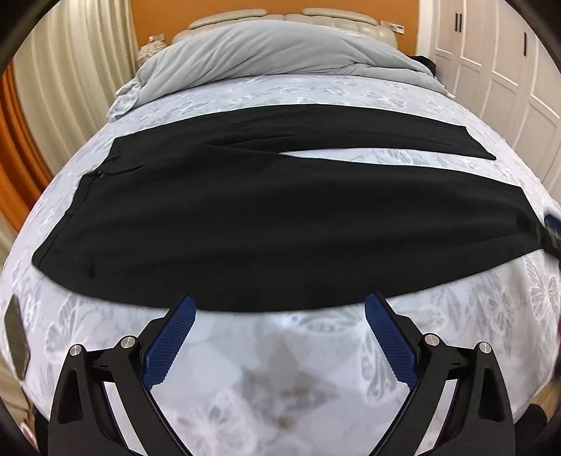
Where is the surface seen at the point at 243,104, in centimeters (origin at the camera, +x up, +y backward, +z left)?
(29.7, -41.8, 8.3)

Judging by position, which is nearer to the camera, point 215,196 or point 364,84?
point 215,196

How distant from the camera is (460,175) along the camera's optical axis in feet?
0.796

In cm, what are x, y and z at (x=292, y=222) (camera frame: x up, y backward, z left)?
(1.3, -19.6, -1.1)

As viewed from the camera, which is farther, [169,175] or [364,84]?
[364,84]

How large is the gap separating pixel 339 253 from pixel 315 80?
2.160ft

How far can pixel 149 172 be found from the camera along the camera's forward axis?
244 millimetres

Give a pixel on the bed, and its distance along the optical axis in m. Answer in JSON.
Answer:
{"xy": [281, 350], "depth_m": 0.138}

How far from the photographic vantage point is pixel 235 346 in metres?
0.141

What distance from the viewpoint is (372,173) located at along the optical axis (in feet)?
0.754

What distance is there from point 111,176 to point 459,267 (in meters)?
0.483

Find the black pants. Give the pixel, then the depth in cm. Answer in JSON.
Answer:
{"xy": [281, 224], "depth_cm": 19.6}

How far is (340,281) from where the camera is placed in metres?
0.165

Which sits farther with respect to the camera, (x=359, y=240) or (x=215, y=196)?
(x=215, y=196)

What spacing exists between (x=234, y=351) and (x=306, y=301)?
0.215 feet

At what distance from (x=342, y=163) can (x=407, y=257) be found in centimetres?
13.9

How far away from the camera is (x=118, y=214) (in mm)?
214

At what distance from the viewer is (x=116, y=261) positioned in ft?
0.591

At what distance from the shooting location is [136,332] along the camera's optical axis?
14.4cm
